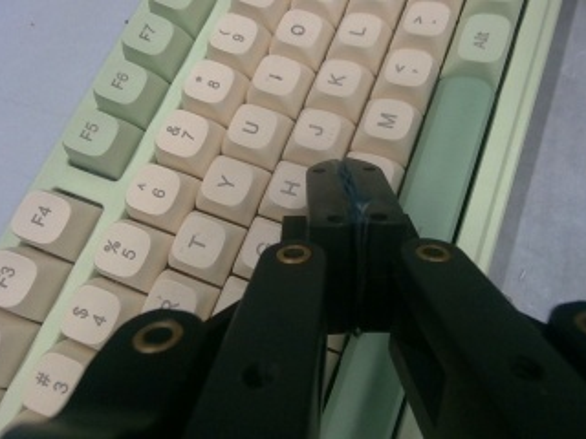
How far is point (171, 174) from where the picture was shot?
0.117 metres

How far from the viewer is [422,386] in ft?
0.232

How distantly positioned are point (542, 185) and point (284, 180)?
87mm

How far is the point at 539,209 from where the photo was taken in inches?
4.90

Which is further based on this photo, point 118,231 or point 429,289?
point 118,231

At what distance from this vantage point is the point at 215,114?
123mm

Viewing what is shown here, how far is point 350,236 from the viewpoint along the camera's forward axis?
82 mm

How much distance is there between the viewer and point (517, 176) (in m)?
0.129

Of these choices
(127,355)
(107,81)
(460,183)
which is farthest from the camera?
(107,81)

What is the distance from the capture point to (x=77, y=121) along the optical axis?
0.125 metres

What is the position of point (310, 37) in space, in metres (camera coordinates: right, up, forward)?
(0.006, 0.059, 0.127)

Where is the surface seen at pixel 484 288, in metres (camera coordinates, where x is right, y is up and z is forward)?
(0.033, -0.012, 0.066)

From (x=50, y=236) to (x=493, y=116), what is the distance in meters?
0.134

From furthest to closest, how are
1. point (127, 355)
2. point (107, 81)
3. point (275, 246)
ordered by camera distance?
1. point (107, 81)
2. point (275, 246)
3. point (127, 355)

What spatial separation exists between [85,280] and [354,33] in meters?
0.110

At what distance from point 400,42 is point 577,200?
7.7 cm

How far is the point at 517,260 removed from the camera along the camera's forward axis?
12.1cm

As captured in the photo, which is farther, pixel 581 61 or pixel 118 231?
pixel 581 61

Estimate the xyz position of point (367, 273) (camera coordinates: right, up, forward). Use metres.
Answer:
(0.016, -0.011, 0.083)

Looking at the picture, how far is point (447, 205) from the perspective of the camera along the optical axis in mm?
104

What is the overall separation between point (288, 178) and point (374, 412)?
2.55 inches

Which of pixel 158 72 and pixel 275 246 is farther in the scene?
pixel 158 72

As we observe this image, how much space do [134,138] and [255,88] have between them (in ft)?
0.136
